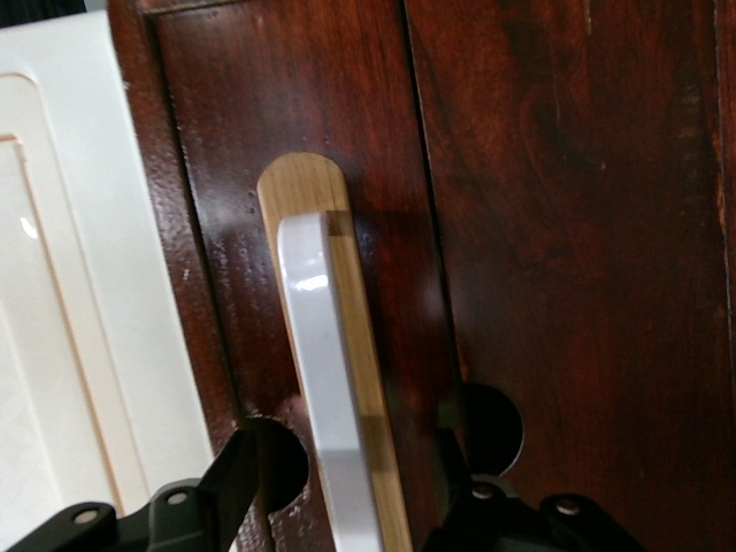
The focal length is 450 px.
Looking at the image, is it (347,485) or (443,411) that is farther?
(443,411)

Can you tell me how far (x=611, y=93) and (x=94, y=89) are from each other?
16.7 centimetres

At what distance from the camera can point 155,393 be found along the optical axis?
0.16 metres

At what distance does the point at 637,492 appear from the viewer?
168 mm

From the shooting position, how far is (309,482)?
169 mm

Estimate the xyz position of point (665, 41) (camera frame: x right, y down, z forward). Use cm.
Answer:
(9.3, -7.6, 14.0)

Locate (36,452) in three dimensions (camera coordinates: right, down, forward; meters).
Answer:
(-0.127, 0.064, 0.168)

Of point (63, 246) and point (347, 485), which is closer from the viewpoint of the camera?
point (347, 485)

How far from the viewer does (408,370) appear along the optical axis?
0.521 ft

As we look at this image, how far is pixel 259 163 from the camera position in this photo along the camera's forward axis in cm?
14.7

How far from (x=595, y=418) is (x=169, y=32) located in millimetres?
196

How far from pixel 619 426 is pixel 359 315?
4.12 inches

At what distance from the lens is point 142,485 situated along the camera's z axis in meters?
0.17

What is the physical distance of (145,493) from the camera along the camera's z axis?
17.0 centimetres

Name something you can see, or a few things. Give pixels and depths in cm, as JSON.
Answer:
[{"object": "white loop handle", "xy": [328, 380], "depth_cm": 12.7}, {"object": "tan wood strip", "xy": [301, 183], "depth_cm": 14.5}, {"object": "drawer", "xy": [552, 230], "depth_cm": 15.0}]

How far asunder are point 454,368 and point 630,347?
63mm

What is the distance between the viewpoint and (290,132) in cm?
14.5
